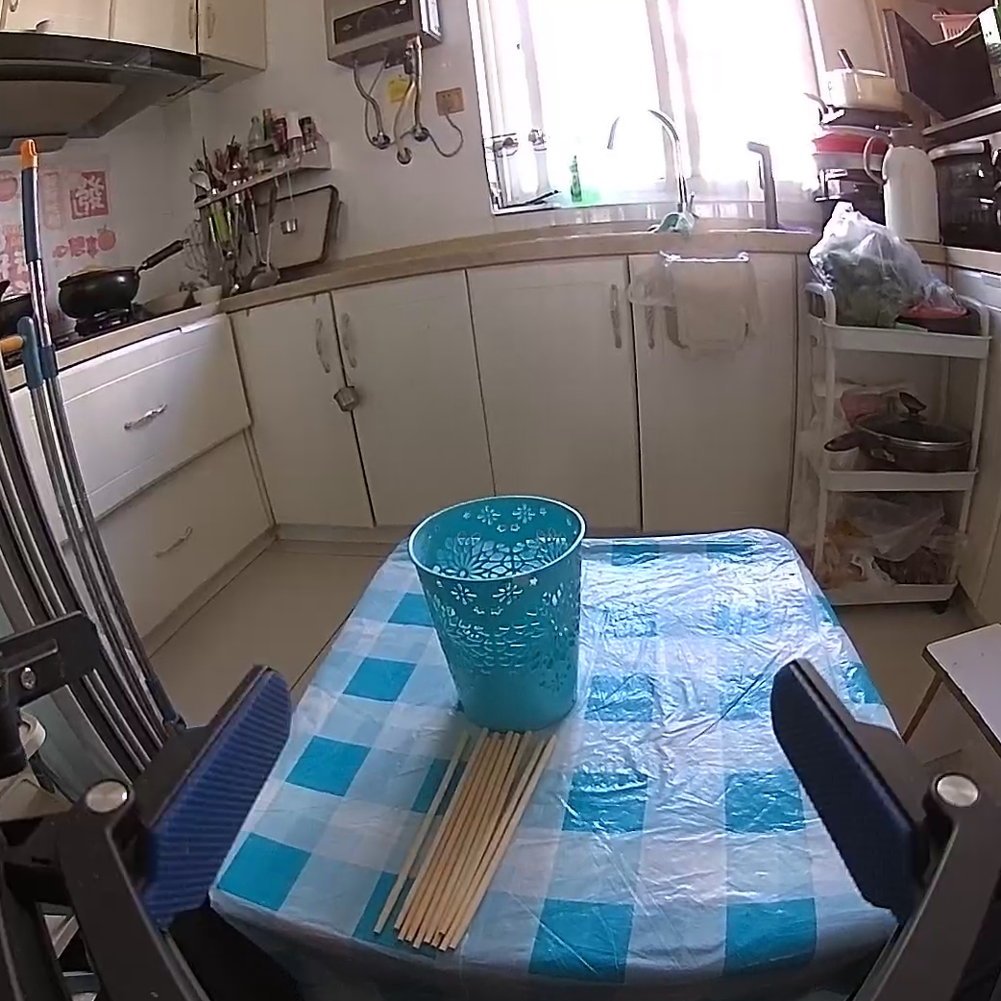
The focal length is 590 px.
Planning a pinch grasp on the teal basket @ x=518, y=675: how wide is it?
Maybe 0.107 meters.
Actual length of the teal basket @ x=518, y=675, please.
Maybe 0.192 meters.
